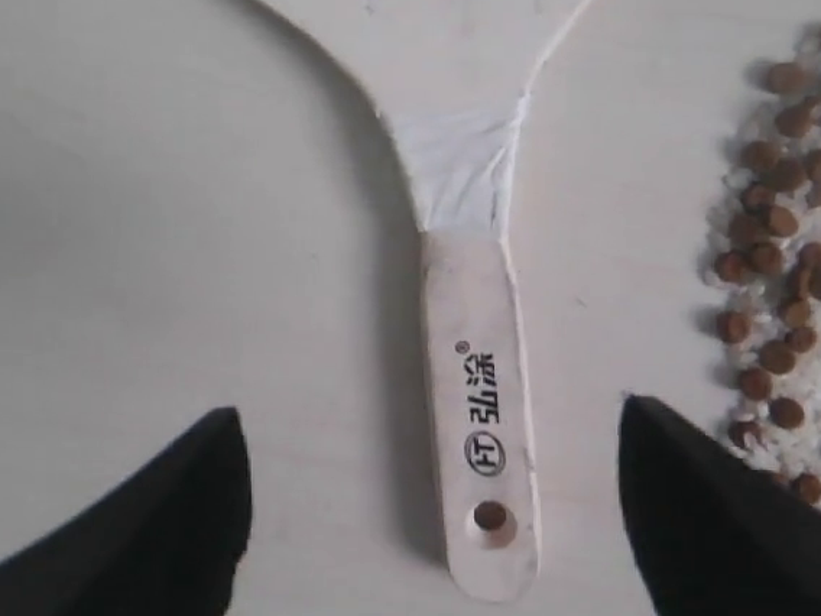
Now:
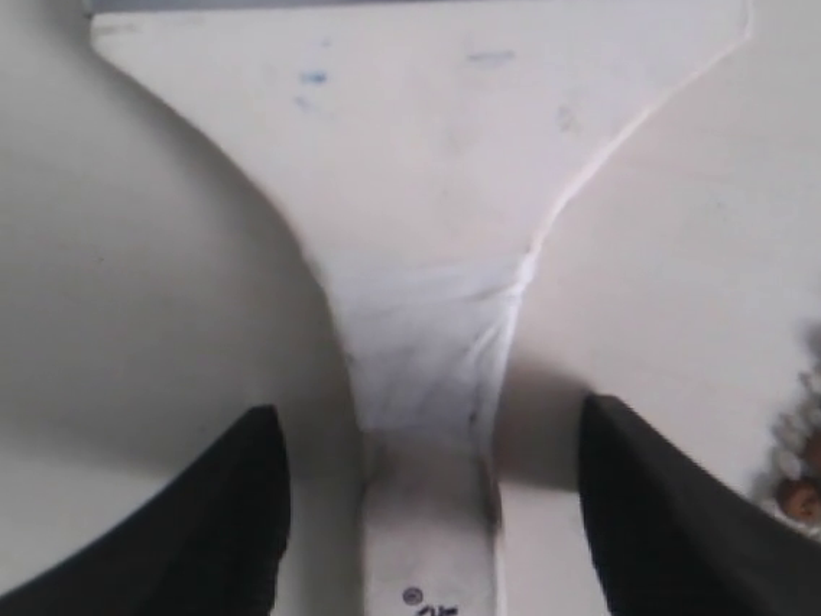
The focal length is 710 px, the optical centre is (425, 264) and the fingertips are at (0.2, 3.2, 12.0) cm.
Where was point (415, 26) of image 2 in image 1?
out of view
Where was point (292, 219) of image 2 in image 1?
[367, 86]
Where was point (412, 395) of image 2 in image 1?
[451, 202]
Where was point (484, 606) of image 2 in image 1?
[511, 353]
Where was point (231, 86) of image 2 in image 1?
[325, 1]
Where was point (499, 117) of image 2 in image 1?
[494, 8]
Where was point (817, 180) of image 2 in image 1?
[717, 38]
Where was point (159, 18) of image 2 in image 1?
out of view
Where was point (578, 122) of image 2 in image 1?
[544, 4]
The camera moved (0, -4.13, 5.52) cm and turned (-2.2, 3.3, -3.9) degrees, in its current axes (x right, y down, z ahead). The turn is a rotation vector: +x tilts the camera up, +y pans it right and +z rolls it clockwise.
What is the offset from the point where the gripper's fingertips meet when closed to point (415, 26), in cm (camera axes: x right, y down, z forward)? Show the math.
Match in image 1: out of view, so can't triangulate
Estimated depth ~ 10.0 cm
Right of the camera = (x - centre x) * depth / focal length = (415 - 425) * 10.0 / 710 = -0.1 cm
Down from the camera = (y - centre y) * depth / focal length = (26 - 264) * 10.0 / 710 = -3.4 cm
Offset = (right, down, depth) - fingertips = (-0.1, -3.4, 10.0) - (0.2, 3.2, 12.0) = (-0.3, -6.6, -2.0) cm
Between the fingers? no
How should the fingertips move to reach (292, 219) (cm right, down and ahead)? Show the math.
Match in image 1: (367, 86)
Lens distortion: small
With the camera's turn undone = (367, 86) rotated by (2.2, -3.3, 3.9) degrees = (338, 51)
Disparity in y = 51 - 219 = -168 px
Pixels from centre = 51 - 264 = -213 px
Depth = (focal length * move down - pixels from centre * move ahead) / disparity = (710 * (-4.13) - (-213) * 5.52) / (-168) = (-2932.3 - (-1175.76)) / (-168) = -1756.54 / (-168) = 10.5 cm
Right of the camera = (x - centre x) * depth / focal length = (292 - 425) * 10.5 / 710 = -2.0 cm
Down from the camera = (y - centre y) * depth / focal length = (219 - 264) * 10.5 / 710 = -0.7 cm
Offset = (right, down, depth) - fingertips = (-2.0, -0.7, 10.5) - (0.2, 3.2, 12.0) = (-2.2, -3.9, -1.5) cm
Between the fingers? no
